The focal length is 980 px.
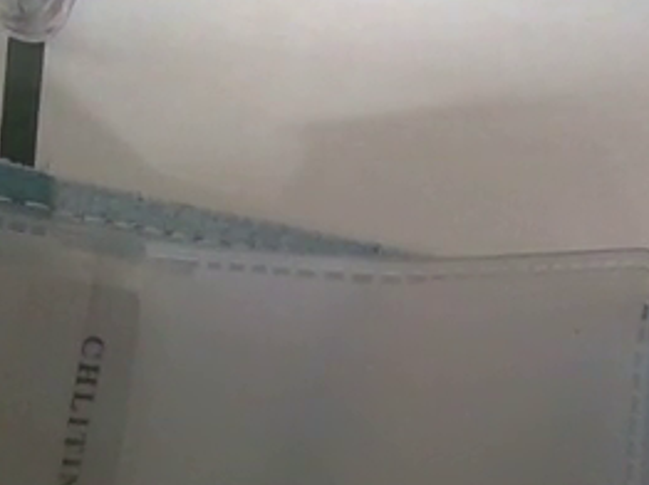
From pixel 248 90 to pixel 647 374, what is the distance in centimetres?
4.7

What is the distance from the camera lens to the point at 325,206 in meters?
0.098

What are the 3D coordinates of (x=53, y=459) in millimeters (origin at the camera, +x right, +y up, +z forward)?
(-25, -20, 88)

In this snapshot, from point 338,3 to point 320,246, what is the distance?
24 mm

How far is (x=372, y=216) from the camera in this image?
0.321 ft

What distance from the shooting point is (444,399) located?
0.087 metres

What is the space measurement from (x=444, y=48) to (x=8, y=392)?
0.053 metres

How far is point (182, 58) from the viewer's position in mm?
100

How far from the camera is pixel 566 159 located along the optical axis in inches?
3.82

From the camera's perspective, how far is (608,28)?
0.097 metres

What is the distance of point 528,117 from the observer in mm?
97

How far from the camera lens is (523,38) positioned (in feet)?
0.321

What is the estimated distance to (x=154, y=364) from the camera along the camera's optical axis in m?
0.088

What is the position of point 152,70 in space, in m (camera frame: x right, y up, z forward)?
(-0.017, 0.017, 0.100)

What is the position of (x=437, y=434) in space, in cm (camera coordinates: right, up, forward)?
(1.0, -1.7, 8.7)

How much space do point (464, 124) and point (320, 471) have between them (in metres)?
0.037

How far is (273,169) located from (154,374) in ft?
0.080
